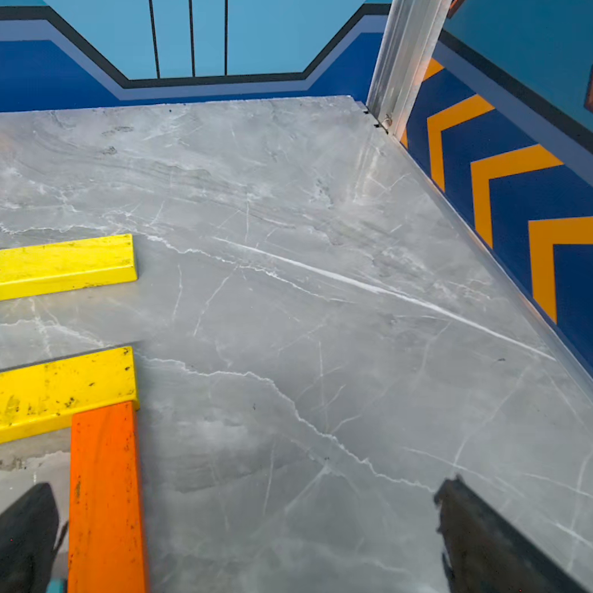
From the hand's current position, the building blocks at (37, 401) is to the left.
In the pointing direction, the distance still to close between the jaws and the building blocks at (37, 401) is 8cm.
